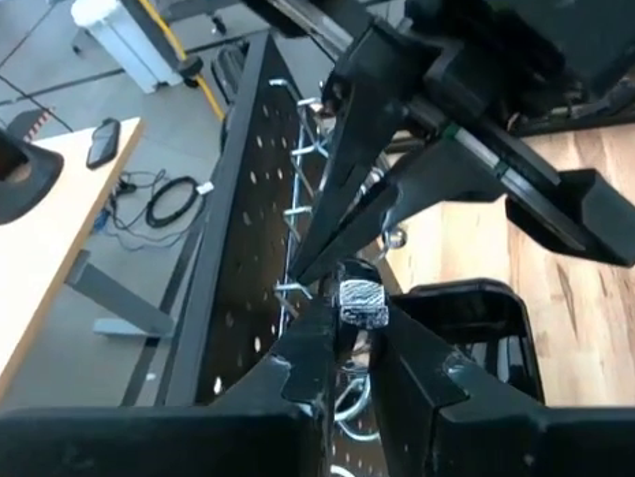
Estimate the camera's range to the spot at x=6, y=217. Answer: around 1111mm
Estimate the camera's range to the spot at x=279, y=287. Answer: around 207mm
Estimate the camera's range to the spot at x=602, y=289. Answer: around 530mm
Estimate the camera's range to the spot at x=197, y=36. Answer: around 3318mm
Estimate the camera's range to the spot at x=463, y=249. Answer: around 631mm
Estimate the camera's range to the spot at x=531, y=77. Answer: around 143mm
